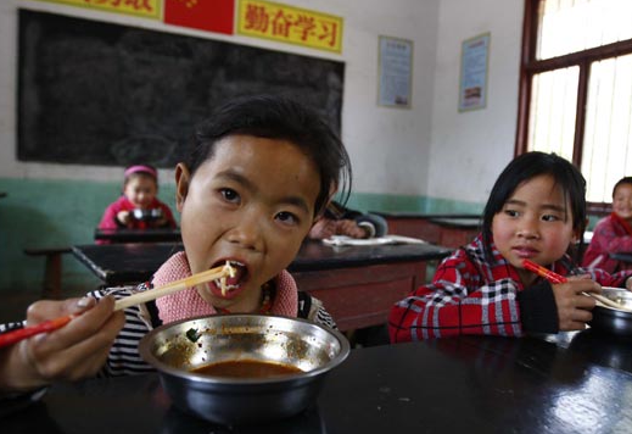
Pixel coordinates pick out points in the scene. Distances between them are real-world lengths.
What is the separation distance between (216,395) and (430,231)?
506 cm

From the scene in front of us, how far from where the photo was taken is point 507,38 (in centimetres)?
554

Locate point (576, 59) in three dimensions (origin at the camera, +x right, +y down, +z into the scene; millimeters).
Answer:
(2712, -1642, 4858)

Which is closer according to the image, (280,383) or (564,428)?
(280,383)

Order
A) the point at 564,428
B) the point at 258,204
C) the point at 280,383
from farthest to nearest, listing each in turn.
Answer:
1. the point at 258,204
2. the point at 564,428
3. the point at 280,383

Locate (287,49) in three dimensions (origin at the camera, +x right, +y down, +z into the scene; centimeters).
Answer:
(-32, -194, 540)

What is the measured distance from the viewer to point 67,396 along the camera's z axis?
63 cm

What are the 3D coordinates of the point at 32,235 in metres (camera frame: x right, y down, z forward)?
(-2.70, 0.18, 4.45)

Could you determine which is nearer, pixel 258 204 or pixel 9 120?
pixel 258 204

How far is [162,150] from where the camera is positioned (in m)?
4.87

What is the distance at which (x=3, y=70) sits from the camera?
13.7 ft

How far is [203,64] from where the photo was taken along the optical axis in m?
4.95

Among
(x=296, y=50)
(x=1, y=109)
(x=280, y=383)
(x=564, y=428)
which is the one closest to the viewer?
(x=280, y=383)

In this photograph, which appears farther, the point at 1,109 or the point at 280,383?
the point at 1,109

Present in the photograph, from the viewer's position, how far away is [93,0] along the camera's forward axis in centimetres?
440

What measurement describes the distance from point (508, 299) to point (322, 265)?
3.64ft

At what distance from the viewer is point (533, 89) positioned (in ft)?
17.6

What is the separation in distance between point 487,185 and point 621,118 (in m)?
1.63

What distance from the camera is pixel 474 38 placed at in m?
5.99

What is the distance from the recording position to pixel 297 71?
5479 mm

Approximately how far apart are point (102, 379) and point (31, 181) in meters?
4.38

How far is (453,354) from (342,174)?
1.47ft

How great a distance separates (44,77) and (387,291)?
3785mm
